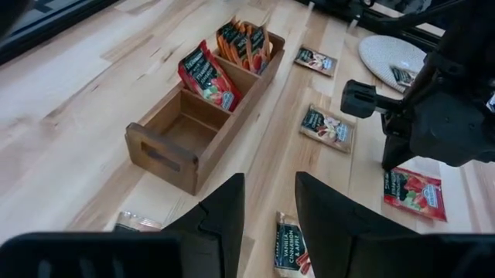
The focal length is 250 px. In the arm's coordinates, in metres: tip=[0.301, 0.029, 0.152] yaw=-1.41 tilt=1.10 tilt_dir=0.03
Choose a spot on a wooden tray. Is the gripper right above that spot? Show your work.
Wooden tray: pixel (203, 130)
Spot straight below the gripper: (219, 275)
Offset right in the image ≈ -0.033 m
Offset up in the image ≈ 0.152 m
Image right, in the arm's axes = (cos(yaw), sin(yaw)) = (cos(-1.41), sin(-1.41)) = (0.160, -0.987)
Image up, in the arm's axes = (-sin(yaw), cos(yaw)) = (0.987, 0.160)
Move = offset right · image right + offset up · image up = -0.033 · (0.160, -0.987) + 0.152 · (0.987, 0.160) = (0.145, 0.057) m
Target = tip + move = (0.301, 0.029) + (0.145, 0.057) = (0.446, 0.086) m
Length of the move = √(0.145² + 0.057²) = 0.156 m
Lined up (within 0.02 m)? 0.156 ≥ 0.02, so no
